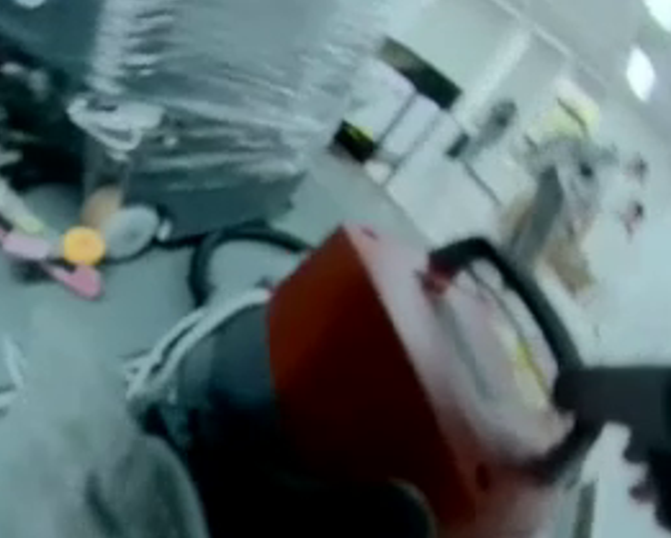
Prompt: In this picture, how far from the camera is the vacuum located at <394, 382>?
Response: ~13.9 cm

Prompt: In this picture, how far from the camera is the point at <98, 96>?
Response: ~42.2 cm

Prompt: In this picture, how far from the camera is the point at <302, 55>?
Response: ~60.7 cm

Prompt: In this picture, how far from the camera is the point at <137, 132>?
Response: ~46.8 cm

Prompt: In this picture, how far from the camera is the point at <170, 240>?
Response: ~70.6 cm

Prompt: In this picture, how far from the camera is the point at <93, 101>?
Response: ~42.6 cm

